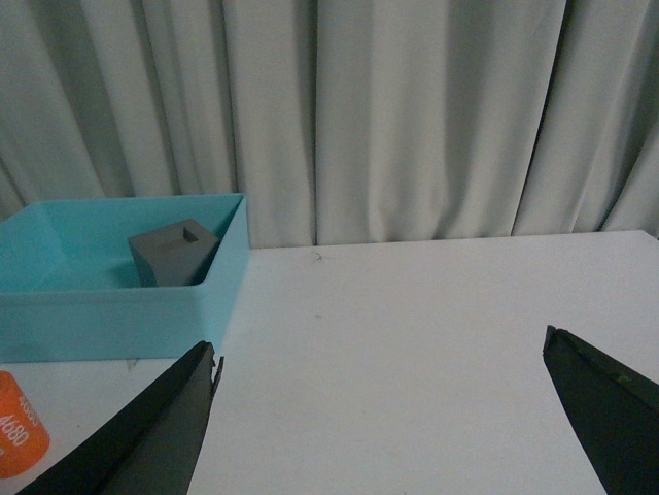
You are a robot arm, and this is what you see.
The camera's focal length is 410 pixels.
Seen from the camera, of point column 399, row 226 and point column 264, row 426 the further one is point column 399, row 226.
In camera coordinates, point column 195, row 332 has a depth of 43cm.
From the lens, point column 265, row 422 is about 39cm away.
